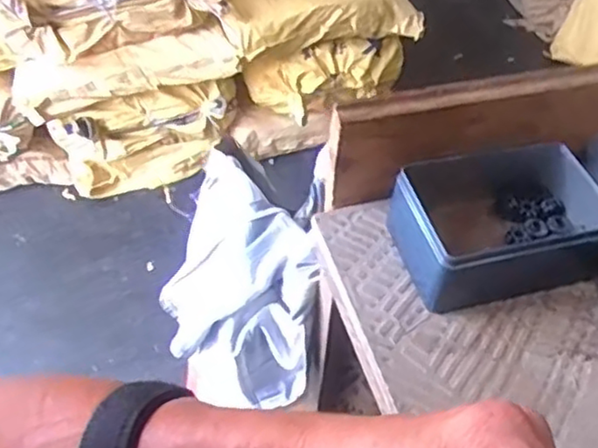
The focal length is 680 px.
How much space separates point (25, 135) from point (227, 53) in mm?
450

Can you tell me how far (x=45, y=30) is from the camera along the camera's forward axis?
1245mm

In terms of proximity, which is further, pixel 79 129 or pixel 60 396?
pixel 79 129

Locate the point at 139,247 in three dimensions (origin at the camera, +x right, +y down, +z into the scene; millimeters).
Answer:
(-341, 49, 1487)

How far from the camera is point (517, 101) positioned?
533 mm

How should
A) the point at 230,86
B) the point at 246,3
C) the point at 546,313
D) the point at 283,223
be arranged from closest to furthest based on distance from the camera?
the point at 546,313, the point at 283,223, the point at 246,3, the point at 230,86

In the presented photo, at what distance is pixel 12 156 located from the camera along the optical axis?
1.463m

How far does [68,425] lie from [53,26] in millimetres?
1111

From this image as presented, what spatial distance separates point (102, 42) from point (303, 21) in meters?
0.397

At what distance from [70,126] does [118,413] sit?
1239 millimetres

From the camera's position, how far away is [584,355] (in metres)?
0.477

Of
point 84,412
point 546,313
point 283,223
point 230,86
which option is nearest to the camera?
point 84,412

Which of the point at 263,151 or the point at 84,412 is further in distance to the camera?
the point at 263,151

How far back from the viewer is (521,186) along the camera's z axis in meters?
0.568

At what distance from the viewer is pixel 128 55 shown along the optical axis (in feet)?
4.440

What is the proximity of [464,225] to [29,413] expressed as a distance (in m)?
0.376

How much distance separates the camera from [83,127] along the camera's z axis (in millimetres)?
1422

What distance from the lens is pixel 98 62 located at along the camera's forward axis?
1.334 meters

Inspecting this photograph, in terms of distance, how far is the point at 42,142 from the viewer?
1447mm

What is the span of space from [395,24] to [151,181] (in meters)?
0.668

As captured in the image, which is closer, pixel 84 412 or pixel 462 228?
pixel 84 412

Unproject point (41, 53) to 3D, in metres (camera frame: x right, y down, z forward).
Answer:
(-0.483, -0.323, 1.291)

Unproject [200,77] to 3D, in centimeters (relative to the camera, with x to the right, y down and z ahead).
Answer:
(-20.1, -30.4, 139.8)
